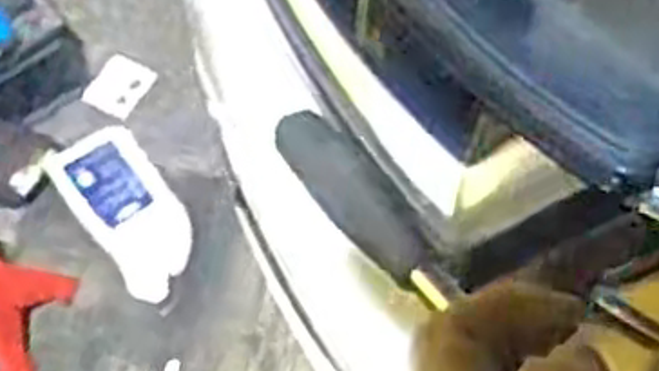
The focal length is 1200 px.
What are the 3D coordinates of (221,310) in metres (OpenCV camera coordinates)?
(-0.148, 0.173, 1.685)

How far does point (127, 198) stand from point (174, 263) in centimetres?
11.6

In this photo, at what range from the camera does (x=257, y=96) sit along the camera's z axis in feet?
3.028

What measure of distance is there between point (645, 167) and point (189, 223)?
117.3 centimetres

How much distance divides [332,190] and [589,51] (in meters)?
0.269

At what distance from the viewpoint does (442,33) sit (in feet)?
2.204

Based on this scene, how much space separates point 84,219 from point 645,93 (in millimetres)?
1215

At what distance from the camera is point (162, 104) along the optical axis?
191.9cm

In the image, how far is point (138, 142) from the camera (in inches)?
72.80

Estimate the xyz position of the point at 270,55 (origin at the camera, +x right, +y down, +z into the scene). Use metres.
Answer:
(-0.043, -0.097, 0.905)

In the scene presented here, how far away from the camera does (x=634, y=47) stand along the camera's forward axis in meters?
0.636

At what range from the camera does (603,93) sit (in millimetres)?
637

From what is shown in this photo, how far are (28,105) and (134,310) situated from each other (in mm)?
363

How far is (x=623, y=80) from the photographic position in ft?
2.085

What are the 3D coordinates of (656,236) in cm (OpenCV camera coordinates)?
(16.9, 2.6, 60.8)

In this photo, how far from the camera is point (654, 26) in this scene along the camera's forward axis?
2.069 feet

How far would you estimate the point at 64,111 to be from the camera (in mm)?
1848
